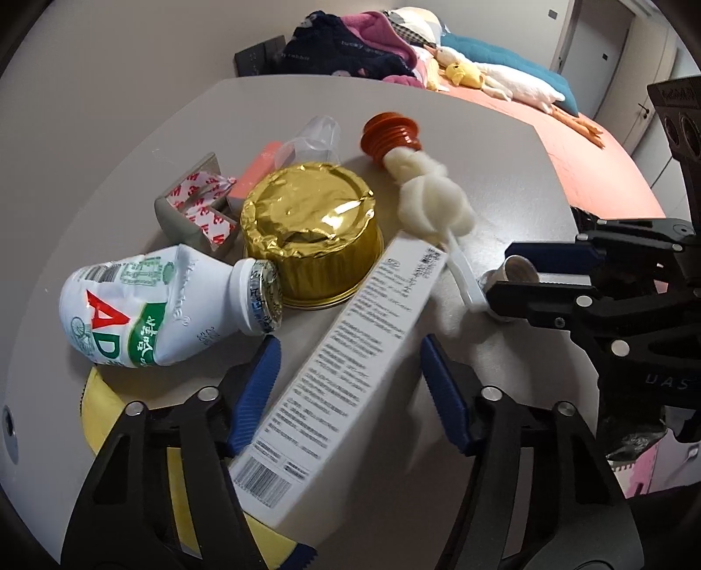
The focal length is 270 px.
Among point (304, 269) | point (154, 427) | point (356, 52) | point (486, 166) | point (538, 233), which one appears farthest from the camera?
point (356, 52)

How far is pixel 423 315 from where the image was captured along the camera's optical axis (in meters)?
0.137

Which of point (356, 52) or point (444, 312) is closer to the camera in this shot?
point (444, 312)

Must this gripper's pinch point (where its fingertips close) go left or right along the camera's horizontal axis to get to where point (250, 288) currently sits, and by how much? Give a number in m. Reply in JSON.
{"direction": "left", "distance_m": 0.037}

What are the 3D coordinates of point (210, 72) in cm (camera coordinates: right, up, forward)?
(-22.9, 33.6, 29.5)

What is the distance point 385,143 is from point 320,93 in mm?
181

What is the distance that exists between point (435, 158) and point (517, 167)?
0.300 feet

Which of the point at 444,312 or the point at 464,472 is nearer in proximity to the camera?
the point at 464,472

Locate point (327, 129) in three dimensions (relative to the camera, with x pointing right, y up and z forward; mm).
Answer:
(-18, 115, 183)

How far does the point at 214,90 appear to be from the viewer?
0.305m

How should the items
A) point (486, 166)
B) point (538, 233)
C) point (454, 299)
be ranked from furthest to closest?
1. point (486, 166)
2. point (538, 233)
3. point (454, 299)

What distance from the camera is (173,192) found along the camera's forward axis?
139 mm

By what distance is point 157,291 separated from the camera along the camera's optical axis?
0.338ft

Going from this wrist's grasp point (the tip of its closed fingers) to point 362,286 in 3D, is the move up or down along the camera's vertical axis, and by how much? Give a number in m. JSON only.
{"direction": "up", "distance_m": 0.032}

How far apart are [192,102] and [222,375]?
0.393 meters

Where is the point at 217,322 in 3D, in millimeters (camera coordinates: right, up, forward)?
(-55, -18, 100)

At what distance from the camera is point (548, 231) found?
0.565 feet

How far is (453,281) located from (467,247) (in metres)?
0.029

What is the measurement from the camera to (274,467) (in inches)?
2.94

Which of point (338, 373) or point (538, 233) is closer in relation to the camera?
point (338, 373)

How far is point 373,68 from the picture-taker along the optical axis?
1.265 ft

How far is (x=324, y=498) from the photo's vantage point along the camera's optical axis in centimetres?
9.0

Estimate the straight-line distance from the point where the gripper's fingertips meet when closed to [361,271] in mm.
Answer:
39

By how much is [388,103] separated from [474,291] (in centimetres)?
25.3

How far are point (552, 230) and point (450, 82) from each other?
1309 mm

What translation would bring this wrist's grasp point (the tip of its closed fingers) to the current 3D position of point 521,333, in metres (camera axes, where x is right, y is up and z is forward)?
(0.098, 0.004, 0.001)

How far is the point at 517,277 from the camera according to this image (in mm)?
129
